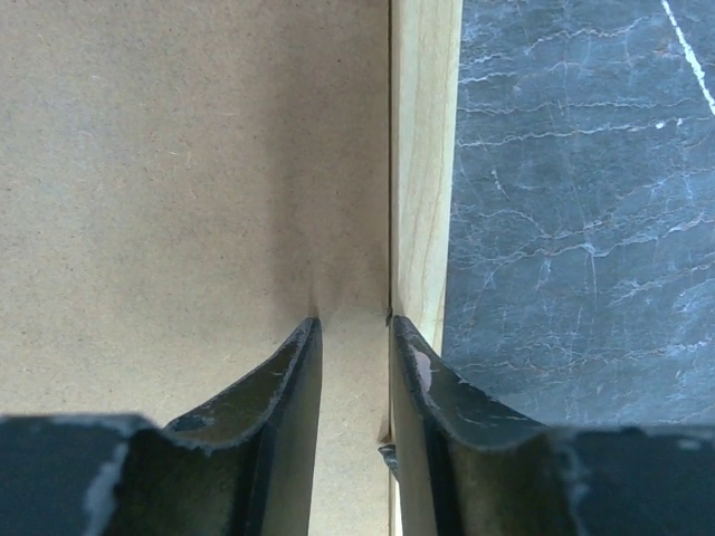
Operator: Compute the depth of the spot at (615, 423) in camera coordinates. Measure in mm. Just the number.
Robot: 220
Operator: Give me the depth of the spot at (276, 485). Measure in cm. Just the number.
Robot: 6.6
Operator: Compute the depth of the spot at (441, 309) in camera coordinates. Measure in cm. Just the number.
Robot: 16.4
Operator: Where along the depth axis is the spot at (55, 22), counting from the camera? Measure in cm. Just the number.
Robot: 10.8
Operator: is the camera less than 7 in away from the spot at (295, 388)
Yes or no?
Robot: yes
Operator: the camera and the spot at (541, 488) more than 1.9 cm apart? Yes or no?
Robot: yes
